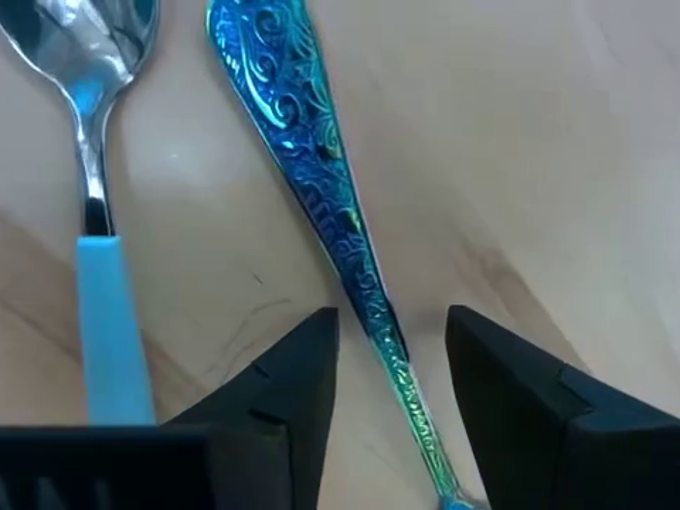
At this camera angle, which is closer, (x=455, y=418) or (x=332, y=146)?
(x=332, y=146)

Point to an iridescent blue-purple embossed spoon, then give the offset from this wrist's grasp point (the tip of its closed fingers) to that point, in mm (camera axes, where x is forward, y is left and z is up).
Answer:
[319, 200], offset (-18, 19, 29)

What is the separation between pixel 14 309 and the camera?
0.306 feet

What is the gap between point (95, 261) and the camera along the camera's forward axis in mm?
89

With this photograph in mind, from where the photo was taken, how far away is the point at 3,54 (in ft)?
0.26

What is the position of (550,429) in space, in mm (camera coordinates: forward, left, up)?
(62, -29, -24)

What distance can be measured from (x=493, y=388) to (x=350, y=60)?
64 mm

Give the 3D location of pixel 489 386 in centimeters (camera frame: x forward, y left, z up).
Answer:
(8.1, -2.7, -2.3)

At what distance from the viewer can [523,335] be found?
0.10 metres

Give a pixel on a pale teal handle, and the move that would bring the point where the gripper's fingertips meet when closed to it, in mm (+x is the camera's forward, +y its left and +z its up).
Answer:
[115,333], offset (-14, 60, 3)

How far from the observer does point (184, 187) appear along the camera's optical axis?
89 mm

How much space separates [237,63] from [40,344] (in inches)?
2.71

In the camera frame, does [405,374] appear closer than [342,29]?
No

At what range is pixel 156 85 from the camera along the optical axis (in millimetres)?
83

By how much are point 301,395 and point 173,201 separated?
1.82 inches

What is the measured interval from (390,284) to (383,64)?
0.04 m

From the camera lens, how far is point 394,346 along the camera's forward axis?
0.10 metres

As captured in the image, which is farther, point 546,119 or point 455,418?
point 455,418

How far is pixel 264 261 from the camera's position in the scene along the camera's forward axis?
9.4 cm
